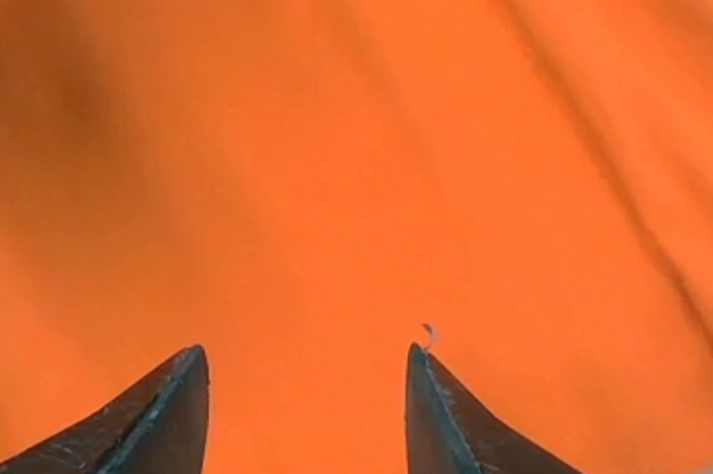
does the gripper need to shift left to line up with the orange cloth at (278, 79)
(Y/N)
Y.

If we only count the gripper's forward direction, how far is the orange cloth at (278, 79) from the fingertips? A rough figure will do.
Approx. 0.17 m.

